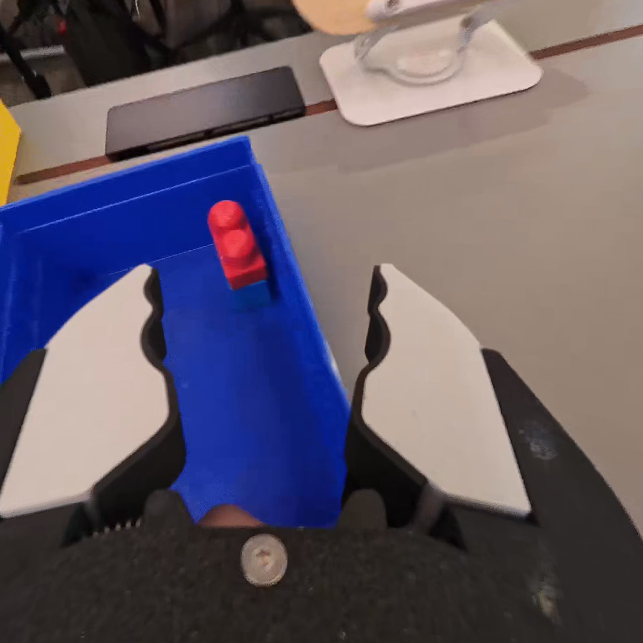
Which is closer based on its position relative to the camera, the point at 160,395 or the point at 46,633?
the point at 46,633

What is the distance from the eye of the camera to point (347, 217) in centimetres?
37.5

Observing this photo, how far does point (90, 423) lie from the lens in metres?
0.07

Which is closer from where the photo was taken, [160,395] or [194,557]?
[194,557]

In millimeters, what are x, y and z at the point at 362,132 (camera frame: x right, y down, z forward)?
(43, -215, 426)

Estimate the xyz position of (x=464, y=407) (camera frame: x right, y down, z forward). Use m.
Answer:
(0.027, 0.016, 0.081)

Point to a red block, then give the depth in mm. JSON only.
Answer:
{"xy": [236, 244], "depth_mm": 266}

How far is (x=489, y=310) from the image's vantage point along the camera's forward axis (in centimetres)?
33.0

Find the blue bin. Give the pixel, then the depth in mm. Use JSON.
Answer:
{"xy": [130, 192], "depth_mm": 288}

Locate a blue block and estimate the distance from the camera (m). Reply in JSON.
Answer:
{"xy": [252, 294], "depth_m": 0.311}

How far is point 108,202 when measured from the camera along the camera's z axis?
0.29m

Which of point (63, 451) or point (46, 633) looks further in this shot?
point (63, 451)

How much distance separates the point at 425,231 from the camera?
14.39 inches

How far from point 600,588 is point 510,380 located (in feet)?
0.12

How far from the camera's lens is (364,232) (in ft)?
1.20

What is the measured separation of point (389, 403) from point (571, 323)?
301 millimetres

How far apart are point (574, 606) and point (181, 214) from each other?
334mm

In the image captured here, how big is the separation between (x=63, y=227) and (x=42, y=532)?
1.034ft

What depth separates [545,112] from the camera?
1.398 feet

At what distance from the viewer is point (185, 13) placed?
195.4cm
